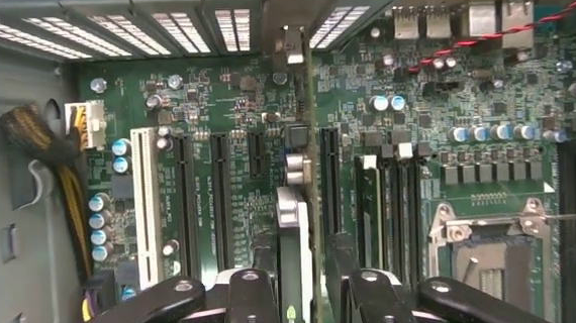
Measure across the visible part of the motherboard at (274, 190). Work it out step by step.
Actual size ≈ 27.3 cm
Edges: (90, 207), (558, 166)
Size in pixels = sqrt((558 - 90)^2 + (207 - 166)^2) = 470 px
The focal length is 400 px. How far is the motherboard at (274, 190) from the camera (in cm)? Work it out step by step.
Depth = focal length * actual size / size in pixels = 400 * 27.3 / 470 = 23.2 cm
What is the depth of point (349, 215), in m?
0.230
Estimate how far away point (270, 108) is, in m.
0.226
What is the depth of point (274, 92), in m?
0.226
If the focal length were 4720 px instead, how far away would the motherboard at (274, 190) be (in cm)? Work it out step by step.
Depth = focal length * actual size / size in pixels = 4720 * 27.3 / 470 = 274.2 cm
